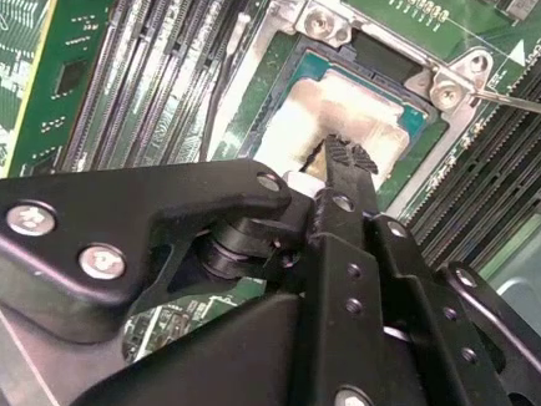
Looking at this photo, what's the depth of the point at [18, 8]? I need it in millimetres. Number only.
150
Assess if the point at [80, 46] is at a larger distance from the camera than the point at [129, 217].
yes
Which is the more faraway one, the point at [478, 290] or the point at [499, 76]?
point at [499, 76]
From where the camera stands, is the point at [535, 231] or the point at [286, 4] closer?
point at [286, 4]
